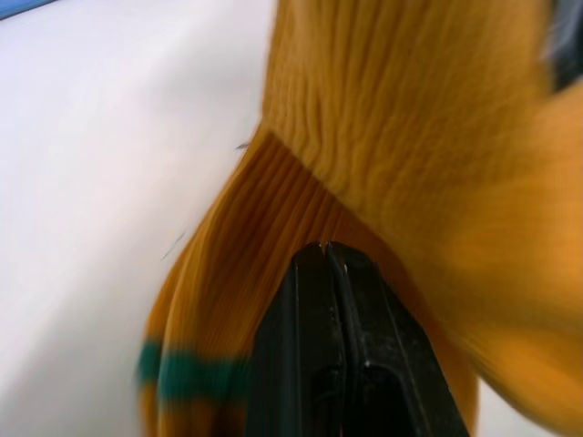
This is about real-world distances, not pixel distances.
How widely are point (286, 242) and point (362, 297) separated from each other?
0.118ft

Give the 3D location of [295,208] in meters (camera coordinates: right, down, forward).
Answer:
(0.002, -0.003, 0.102)

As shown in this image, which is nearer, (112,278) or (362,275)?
(362,275)

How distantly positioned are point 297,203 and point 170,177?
0.172 ft

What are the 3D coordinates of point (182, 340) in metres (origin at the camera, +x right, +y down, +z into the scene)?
(-0.024, 0.027, 0.080)

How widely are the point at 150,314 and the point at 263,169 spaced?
5.0 centimetres

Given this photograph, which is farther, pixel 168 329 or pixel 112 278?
pixel 112 278

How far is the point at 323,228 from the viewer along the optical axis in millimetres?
100

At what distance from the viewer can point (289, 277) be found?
0.244ft

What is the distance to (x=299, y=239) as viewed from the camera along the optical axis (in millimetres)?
100

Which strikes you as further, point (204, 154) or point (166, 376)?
point (204, 154)

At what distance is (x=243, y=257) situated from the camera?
0.096 m

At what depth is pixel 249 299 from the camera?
0.092 metres

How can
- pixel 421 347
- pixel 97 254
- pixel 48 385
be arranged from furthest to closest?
pixel 97 254 > pixel 48 385 > pixel 421 347

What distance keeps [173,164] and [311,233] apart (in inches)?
2.47

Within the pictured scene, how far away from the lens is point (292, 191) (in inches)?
4.05

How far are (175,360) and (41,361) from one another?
1.51 inches

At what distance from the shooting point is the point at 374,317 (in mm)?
64

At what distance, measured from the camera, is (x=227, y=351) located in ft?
0.275

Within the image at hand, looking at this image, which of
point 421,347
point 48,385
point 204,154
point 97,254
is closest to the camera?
point 421,347

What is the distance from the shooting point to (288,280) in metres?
0.073

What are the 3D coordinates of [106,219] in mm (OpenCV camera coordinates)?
(-59, 1, 115)
